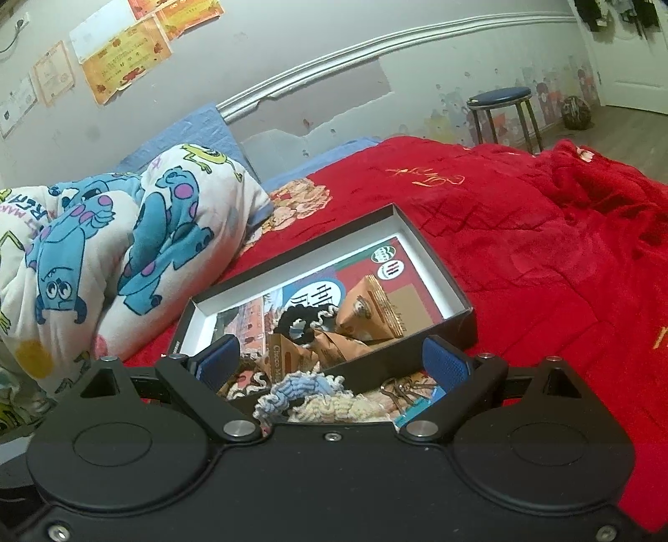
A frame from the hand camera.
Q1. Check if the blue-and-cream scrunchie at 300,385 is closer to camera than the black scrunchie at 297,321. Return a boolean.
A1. True

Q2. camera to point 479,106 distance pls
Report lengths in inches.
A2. Around 40.7 inches.

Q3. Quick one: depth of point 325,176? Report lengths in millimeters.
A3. 747 millimeters or so.

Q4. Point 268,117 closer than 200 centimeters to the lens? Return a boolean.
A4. True

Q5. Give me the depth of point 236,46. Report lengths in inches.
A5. Its depth is about 39.4 inches.

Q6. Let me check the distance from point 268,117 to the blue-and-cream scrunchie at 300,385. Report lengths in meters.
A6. Just about 1.193 meters.

